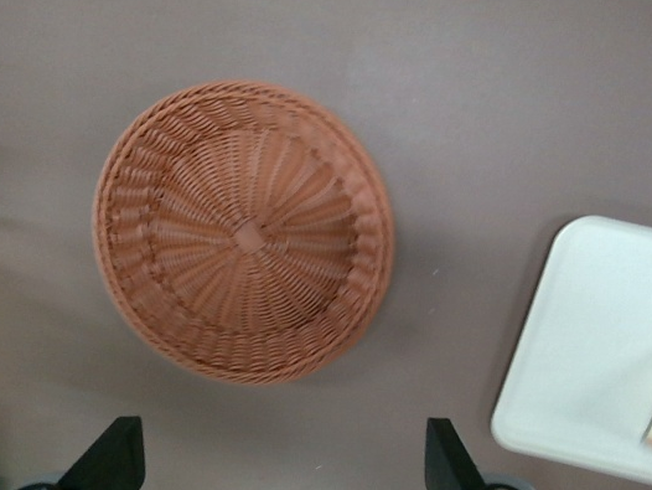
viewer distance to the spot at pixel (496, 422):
521 mm
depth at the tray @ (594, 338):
497 mm
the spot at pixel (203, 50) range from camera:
481 mm
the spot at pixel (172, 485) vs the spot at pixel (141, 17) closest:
the spot at pixel (141, 17)
